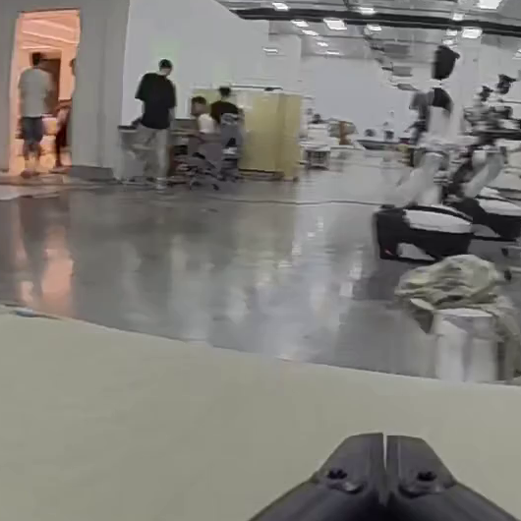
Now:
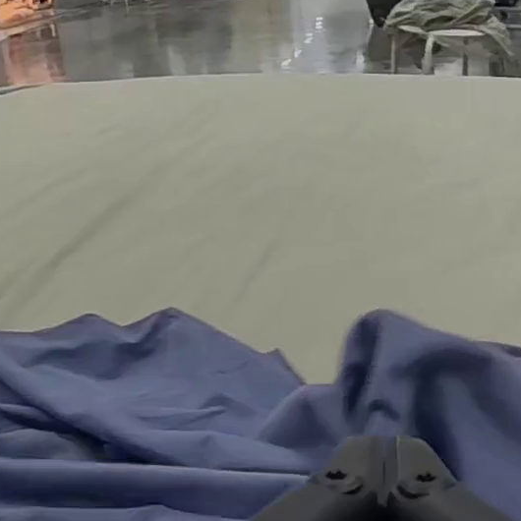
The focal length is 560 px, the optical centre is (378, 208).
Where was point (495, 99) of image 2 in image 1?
[503, 419]
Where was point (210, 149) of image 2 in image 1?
[236, 470]
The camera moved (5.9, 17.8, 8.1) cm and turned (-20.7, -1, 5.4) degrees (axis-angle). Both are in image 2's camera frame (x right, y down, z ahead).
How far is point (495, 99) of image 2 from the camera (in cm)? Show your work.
In image 1: (503, 419)
Lens distortion: too large to triangulate
Depth ≈ 87.1 cm
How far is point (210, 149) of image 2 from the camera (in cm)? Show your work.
In image 1: (236, 470)
Lens distortion: too large to triangulate
Depth ≈ 69.7 cm
